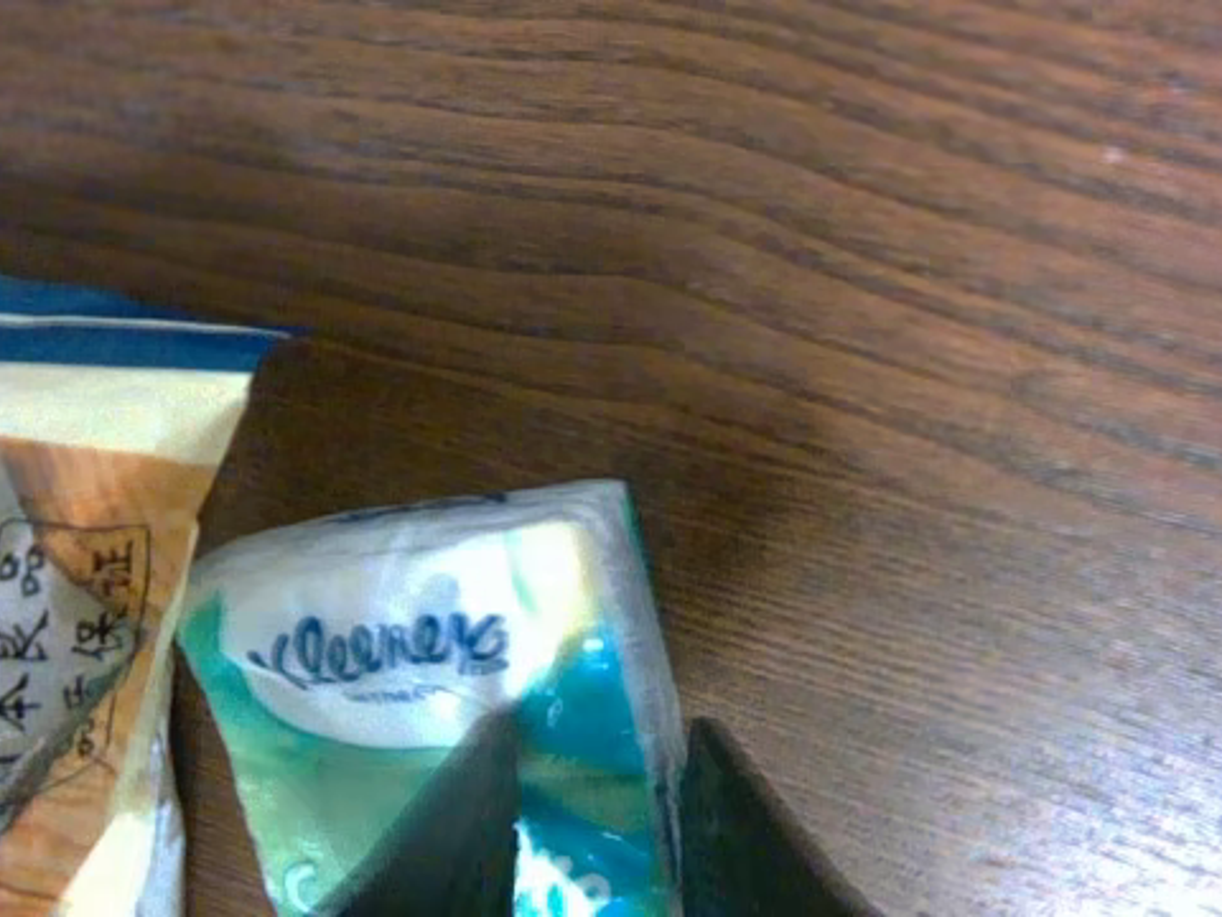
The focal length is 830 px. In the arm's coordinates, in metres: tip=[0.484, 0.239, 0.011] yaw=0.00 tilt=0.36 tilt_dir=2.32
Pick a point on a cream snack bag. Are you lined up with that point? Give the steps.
Cream snack bag: pixel (19, 408)
Spot straight below the gripper: (594, 758)
Error right in the picture ≈ -0.055 m
Error up in the picture ≈ 0.041 m
Picture right, in the arm's axes = (cos(yaw), sin(yaw)) = (cos(0.00), sin(0.00)) = (1.000, 0.000)
Picture up, in the arm's axes = (-sin(yaw), cos(yaw)) = (0.000, 1.000)
Move = error right × picture right + error up × picture up = -0.055 × (1.000, 0.000) + 0.041 × (0.000, 1.000) = (-0.055, 0.041) m
Goal = tip + move = (0.484, 0.239) + (-0.055, 0.041) = (0.429, 0.280) m
Length of the move = √((-0.055)² + 0.041²) = 0.069 m
Lined up (within 0.02 m)? 0.069 ≥ 0.02, so no
